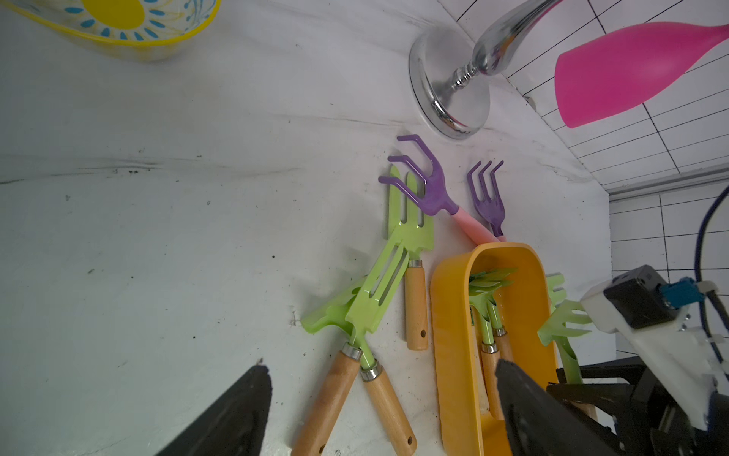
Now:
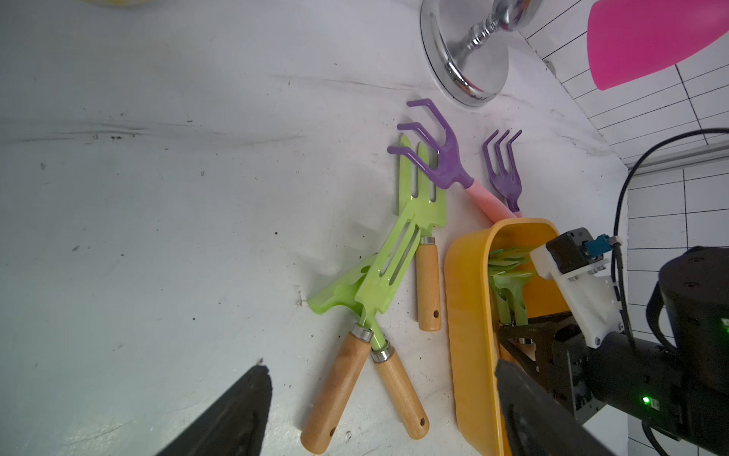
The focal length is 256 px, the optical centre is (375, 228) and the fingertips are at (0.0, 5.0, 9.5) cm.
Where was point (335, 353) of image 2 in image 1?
[326, 371]
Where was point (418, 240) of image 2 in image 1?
[407, 263]
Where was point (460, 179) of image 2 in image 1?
[446, 206]
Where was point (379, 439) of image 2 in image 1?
out of view
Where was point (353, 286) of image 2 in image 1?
[344, 307]
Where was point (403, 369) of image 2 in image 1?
[392, 387]
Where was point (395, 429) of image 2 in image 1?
[383, 448]
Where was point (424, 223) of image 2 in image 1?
[412, 247]
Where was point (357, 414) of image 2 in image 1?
[346, 433]
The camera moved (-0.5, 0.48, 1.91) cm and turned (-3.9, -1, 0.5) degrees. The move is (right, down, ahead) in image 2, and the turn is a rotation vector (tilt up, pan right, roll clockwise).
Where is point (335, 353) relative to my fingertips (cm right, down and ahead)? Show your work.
Match in image 1: (326, 371)
Lens distortion: small
With the camera's turn undone = (326, 371) rotated by (3.9, 1, -0.5) degrees = (333, 349)
Shift in y = 349 − 353 = -4 px, too small to triangulate
Depth ≈ 22.1 cm
Right of the camera ≈ -3.5 cm
Down from the camera ≈ 10.1 cm
From the fingertips = (right, down, depth) − fingertips = (-3.5, 10.1, 22.1) − (0.0, 5.0, 9.5) = (-3.5, 5.1, 12.6) cm
Between the fingers? no
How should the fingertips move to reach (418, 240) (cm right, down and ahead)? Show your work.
Match in image 1: (407, 263)
Lens distortion: small
With the camera's turn undone = (407, 263) rotated by (3.9, 1, -0.5) degrees = (412, 245)
Shift in x = 412 − 418 = -6 px, too small to triangulate
Depth ≈ 26.8 cm
Right of the camera ≈ 4.5 cm
Down from the camera ≈ 1.1 cm
From the fingertips = (right, down, depth) − fingertips = (4.5, 1.1, 26.8) − (0.0, 5.0, 9.5) = (4.5, -3.9, 17.3) cm
Between the fingers? no
